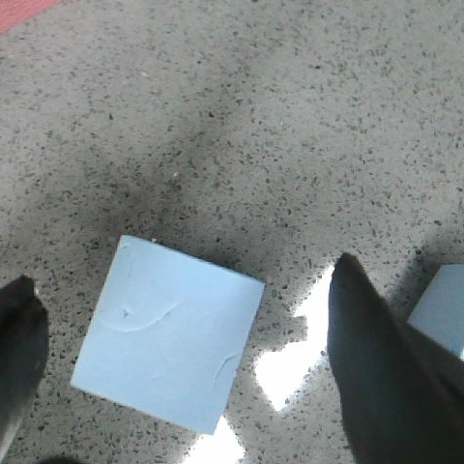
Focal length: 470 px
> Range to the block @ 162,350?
Approximately 18 cm
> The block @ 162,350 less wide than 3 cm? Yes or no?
No
